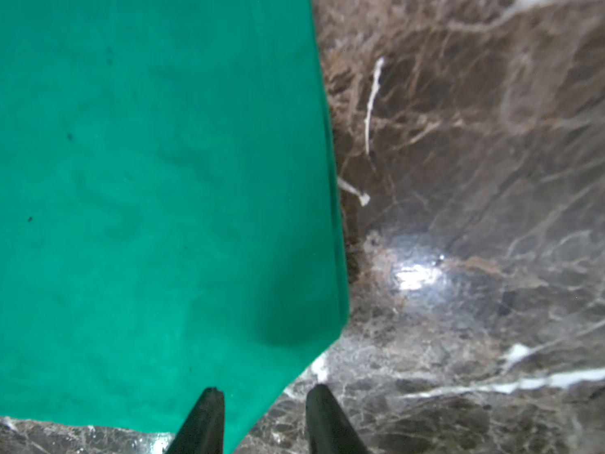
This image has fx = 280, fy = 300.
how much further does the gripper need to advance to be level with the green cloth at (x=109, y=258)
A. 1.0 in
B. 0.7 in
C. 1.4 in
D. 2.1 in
D
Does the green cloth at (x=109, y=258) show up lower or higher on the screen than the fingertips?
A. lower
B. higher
B
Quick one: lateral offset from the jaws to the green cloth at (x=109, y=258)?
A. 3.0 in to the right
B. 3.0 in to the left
B
